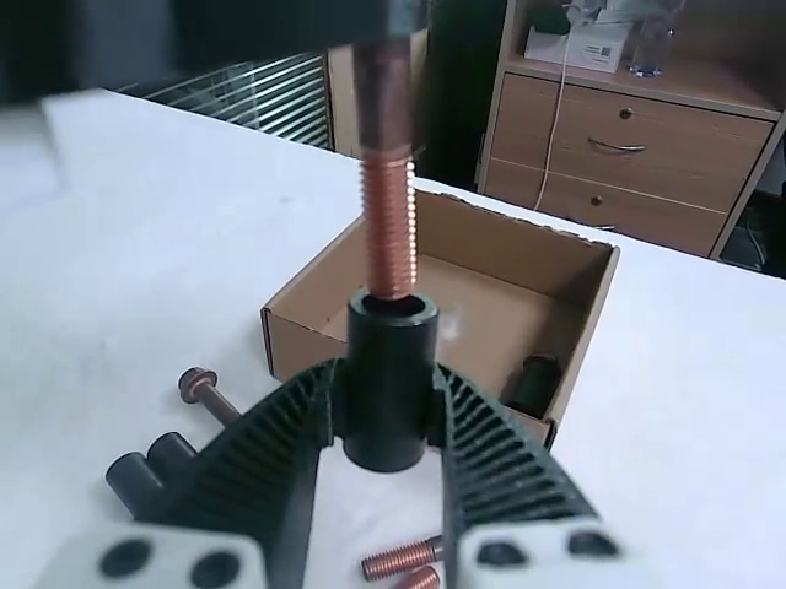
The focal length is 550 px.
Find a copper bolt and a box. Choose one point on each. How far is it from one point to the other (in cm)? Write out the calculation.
Copper bolt: at (198, 381), depth ≈ 28.8 cm
Box: at (596, 46), depth ≈ 99.0 cm
Difference in the image plane ≈ 66.3 cm
Depth difference = 99.0 - 28.8 = 70.2 cm
Distance = sqrt(difference in the image plane^2 + depth difference^2) = sqrt(66.3^2 + 70.2^2) = 96.6 cm
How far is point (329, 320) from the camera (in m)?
0.341
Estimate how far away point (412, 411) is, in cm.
12.5
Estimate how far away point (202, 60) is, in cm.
6.4
